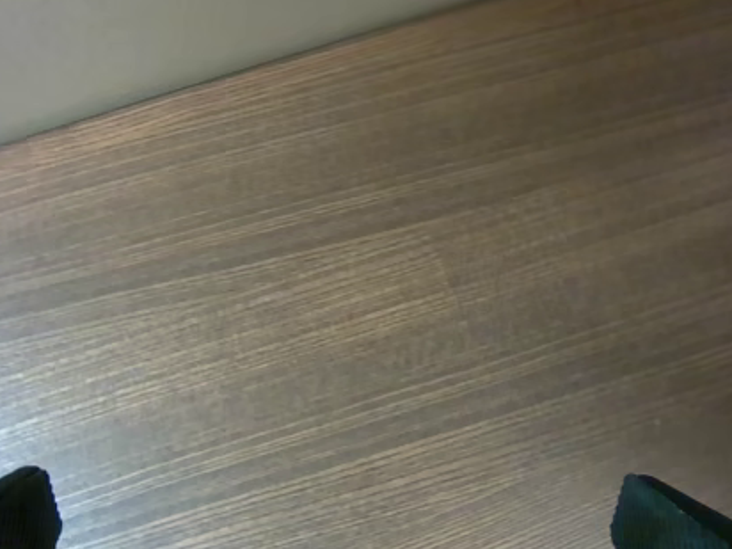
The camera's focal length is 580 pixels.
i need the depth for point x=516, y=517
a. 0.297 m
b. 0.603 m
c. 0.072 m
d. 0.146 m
a.
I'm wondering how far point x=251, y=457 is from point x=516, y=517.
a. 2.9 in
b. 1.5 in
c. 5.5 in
c.
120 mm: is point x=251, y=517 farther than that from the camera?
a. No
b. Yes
b.
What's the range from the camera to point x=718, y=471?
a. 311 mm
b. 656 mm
a.
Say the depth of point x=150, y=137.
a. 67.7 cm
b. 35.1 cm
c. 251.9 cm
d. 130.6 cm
b.
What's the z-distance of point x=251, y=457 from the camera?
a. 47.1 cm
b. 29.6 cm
b.
